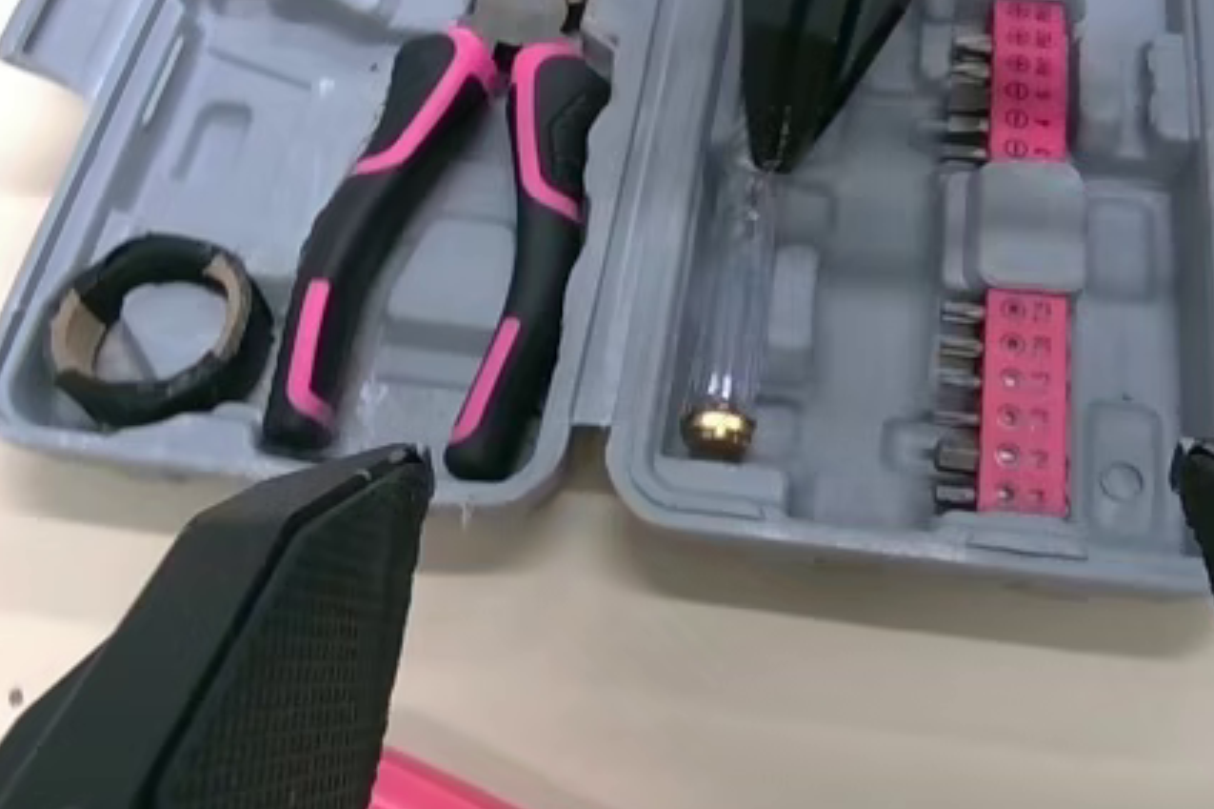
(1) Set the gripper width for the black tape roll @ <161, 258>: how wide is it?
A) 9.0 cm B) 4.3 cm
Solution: B
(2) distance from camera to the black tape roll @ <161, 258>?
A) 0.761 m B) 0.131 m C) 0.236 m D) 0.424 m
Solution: C
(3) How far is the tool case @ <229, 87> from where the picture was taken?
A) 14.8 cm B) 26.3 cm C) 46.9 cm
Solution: B
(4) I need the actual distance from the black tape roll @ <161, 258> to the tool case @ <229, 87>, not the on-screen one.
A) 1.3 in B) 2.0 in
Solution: B
